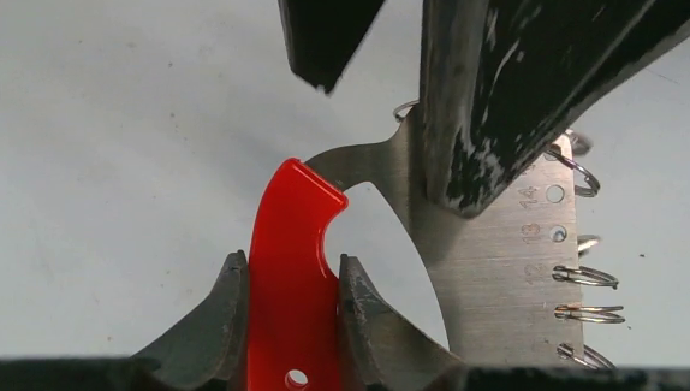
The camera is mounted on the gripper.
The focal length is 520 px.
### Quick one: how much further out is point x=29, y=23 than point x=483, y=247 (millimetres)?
About 381 millimeters.

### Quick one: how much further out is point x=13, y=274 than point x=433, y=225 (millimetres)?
About 366 millimeters.

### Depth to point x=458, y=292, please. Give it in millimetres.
About 136 millimeters.

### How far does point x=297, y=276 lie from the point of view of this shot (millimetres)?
About 130 millimeters.

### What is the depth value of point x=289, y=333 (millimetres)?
About 124 millimeters.

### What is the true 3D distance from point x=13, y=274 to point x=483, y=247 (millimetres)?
About 528 millimeters.

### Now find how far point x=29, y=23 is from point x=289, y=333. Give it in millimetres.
About 546 millimeters.

